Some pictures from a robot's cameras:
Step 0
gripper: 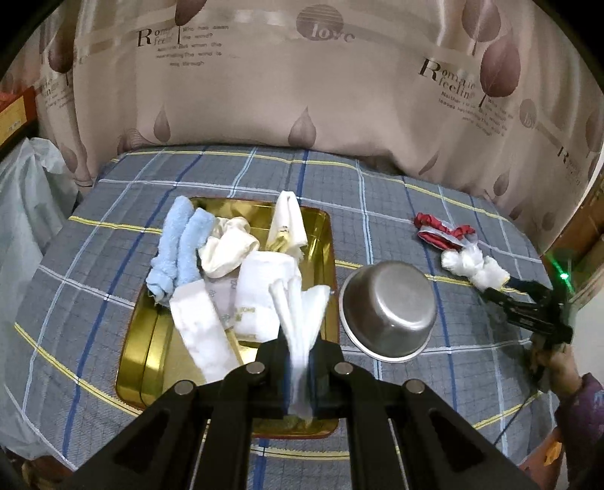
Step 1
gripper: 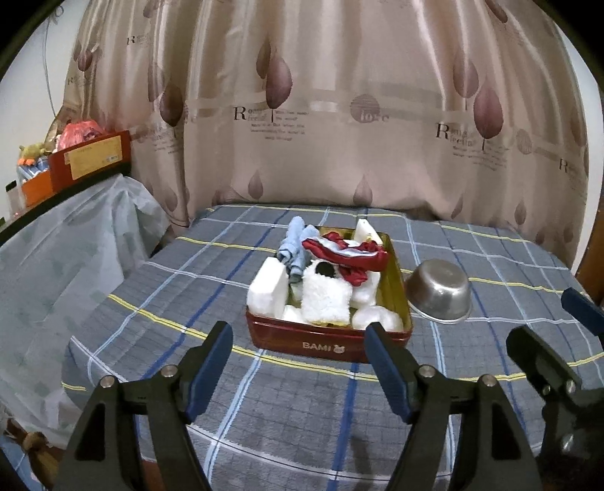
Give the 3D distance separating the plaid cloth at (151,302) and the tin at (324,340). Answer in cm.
approximately 26.8 cm
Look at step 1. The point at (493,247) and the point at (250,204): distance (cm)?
approximately 69.3 cm
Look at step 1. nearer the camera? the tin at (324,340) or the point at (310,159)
the tin at (324,340)
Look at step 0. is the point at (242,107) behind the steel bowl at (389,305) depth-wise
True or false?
true
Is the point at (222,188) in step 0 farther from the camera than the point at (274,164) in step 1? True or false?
false
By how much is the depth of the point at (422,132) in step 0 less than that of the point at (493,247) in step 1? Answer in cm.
8.3 cm
